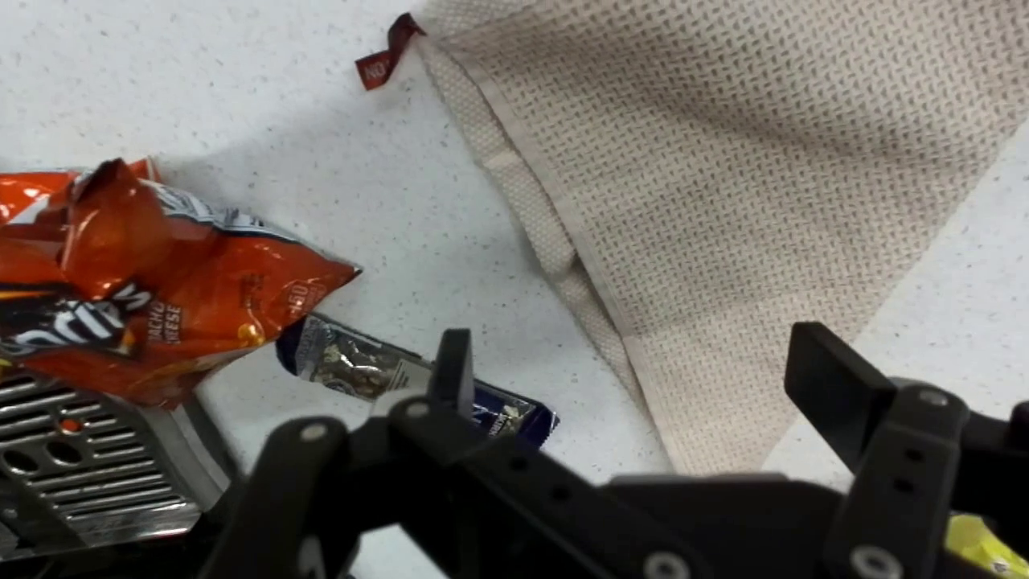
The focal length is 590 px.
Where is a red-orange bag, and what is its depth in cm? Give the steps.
Position in the image: (201, 277)
Opposite edges: (107, 393), (191, 196)
Apparent span = √((191 - 107)² + (393 - 196)²) = 214 px
Real span ≈ 9.4 cm
Depth = focal length · real span / apparent span = 590 · 9.4 / 214 = 25.9 cm
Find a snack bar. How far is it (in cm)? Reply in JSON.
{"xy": [357, 362], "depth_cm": 31.8}
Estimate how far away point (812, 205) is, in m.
0.264
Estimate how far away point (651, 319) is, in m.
0.303
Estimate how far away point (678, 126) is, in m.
0.249
